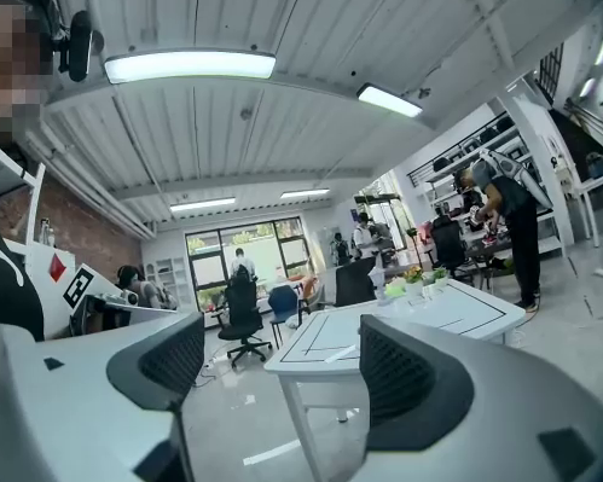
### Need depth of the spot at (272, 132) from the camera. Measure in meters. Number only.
2.256

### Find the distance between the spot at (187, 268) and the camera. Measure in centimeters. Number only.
366.8

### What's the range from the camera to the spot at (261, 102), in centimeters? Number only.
169.7

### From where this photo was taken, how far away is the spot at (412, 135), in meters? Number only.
3.151

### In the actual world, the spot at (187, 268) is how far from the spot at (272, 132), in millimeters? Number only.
3406

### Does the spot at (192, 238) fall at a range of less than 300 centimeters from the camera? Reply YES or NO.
NO

